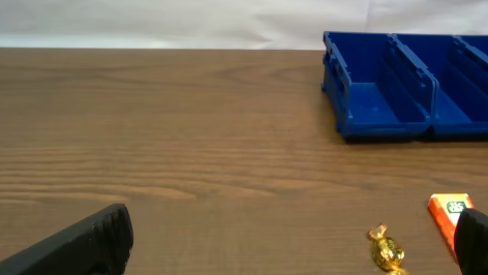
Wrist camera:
Suppose a fan blew on the gold candy @ (387,256) from the side that faces the centre of the picture. Which way would it get pushed, right or left? Right.
Suppose you stand behind the camera facing the same way. Which shoulder, right or left, is the gold candy @ (387,256) farther from? Left.
To get the orange pack closer to the gripper, should someone slide it left or right in the camera image? Left.
